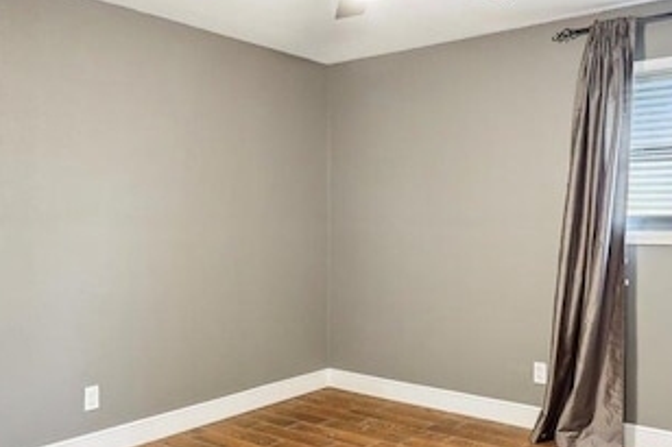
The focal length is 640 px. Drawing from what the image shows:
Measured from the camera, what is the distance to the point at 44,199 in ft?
11.1

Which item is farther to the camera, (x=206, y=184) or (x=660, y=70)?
(x=206, y=184)

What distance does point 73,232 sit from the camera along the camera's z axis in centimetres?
349

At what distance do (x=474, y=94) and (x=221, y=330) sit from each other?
7.29 feet

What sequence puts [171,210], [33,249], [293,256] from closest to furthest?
[33,249], [171,210], [293,256]

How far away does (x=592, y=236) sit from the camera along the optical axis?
11.2ft

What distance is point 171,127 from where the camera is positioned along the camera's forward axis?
392cm

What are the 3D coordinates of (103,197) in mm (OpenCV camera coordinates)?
(-1257, -141, 3610)

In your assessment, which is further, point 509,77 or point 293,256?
point 293,256

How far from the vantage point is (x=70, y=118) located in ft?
11.4

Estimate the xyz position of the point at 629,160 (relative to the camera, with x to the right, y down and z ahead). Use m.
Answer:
(1.60, -0.34, 3.42)

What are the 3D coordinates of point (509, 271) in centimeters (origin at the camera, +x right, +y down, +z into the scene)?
(109, 30, 398)

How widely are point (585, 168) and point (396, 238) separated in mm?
1475

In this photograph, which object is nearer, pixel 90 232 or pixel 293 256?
pixel 90 232

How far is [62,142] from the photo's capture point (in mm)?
3443

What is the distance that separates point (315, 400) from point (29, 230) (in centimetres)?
221

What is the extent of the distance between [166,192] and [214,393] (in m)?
1.30

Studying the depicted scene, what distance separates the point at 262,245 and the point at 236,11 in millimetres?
1540

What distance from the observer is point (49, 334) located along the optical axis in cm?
338

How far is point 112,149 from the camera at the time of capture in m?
3.64

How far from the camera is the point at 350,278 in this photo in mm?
4804

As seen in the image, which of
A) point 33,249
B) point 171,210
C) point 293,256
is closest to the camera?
point 33,249

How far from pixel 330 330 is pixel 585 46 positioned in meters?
2.68
